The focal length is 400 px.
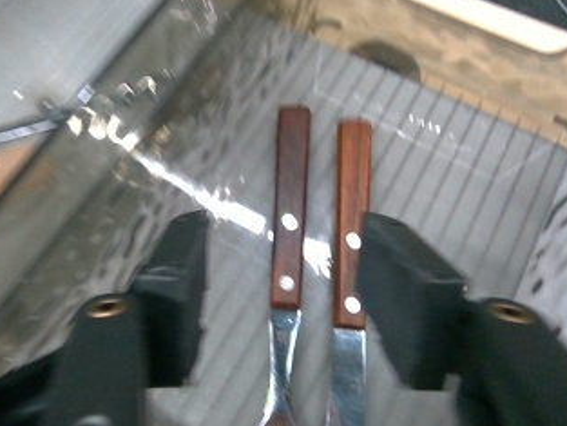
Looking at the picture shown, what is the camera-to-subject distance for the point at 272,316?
17.2 cm

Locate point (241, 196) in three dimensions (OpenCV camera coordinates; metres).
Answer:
(-0.020, -0.008, 0.190)

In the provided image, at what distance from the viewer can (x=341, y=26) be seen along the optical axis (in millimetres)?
222

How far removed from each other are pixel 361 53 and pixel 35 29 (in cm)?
18.9

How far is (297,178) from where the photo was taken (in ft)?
0.605

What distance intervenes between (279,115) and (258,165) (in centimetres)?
2.7

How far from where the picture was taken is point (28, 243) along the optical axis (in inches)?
4.35

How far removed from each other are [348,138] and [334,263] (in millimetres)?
59

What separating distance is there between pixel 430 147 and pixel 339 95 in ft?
0.175

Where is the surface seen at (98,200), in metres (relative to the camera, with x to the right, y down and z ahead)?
(-0.060, -0.004, 0.123)

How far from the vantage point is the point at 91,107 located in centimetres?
12.0

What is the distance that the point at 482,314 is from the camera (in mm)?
69

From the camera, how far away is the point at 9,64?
20.8 cm

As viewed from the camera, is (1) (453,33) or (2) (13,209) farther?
(1) (453,33)

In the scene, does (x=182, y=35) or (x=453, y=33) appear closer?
(x=182, y=35)

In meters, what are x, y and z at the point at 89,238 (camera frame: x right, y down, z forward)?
(-0.064, 0.008, 0.124)

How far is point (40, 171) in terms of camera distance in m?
0.112

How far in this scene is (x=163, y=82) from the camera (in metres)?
0.137

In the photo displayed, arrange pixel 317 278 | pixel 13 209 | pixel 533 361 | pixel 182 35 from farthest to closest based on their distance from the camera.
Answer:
pixel 317 278 → pixel 182 35 → pixel 13 209 → pixel 533 361

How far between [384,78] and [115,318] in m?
0.198

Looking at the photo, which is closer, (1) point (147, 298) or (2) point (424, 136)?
(1) point (147, 298)

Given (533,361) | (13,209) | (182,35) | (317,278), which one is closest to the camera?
(533,361)

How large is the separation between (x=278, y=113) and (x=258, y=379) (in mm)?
123
